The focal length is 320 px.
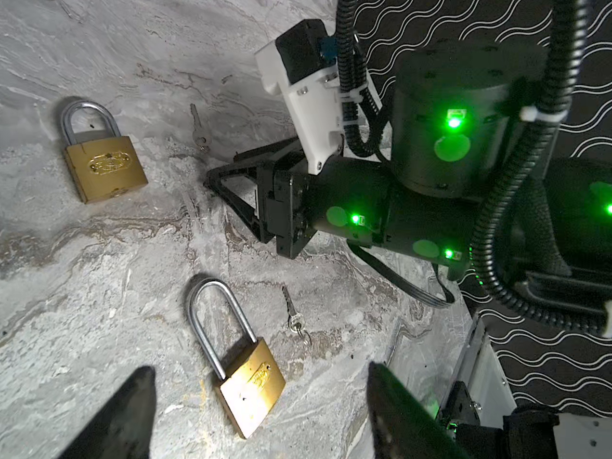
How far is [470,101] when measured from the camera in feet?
0.486

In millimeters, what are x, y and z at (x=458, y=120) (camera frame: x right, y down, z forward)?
(68, -47, 154)

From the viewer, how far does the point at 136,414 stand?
3.16 inches

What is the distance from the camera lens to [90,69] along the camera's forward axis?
23.8 centimetres

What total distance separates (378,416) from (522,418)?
43.9 cm

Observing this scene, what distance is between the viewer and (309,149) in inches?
8.77

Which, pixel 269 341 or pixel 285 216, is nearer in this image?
pixel 285 216

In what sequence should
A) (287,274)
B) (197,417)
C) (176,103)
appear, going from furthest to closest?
(287,274) → (176,103) → (197,417)

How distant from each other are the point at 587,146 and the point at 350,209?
544 millimetres

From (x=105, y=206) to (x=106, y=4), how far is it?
0.600 ft

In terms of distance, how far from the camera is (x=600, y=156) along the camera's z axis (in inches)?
22.07

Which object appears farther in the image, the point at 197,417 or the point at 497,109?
the point at 197,417

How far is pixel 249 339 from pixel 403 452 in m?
0.235

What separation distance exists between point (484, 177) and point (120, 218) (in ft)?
0.786

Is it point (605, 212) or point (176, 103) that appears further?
point (176, 103)

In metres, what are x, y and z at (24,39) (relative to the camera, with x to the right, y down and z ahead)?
(-0.209, -0.132, 0.204)

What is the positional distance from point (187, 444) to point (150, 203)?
0.562 feet

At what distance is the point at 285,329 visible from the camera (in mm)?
334

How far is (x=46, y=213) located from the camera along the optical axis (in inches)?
7.73

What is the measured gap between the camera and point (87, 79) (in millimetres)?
234

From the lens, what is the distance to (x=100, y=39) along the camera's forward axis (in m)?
0.249

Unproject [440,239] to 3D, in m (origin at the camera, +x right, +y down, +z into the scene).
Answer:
(0.078, 0.004, 0.208)

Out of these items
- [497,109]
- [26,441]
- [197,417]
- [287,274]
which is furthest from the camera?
[287,274]
